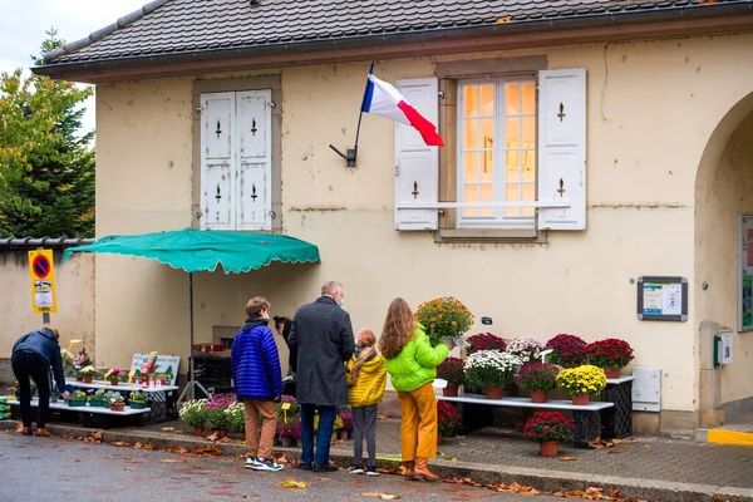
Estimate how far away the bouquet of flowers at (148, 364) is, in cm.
1526.6
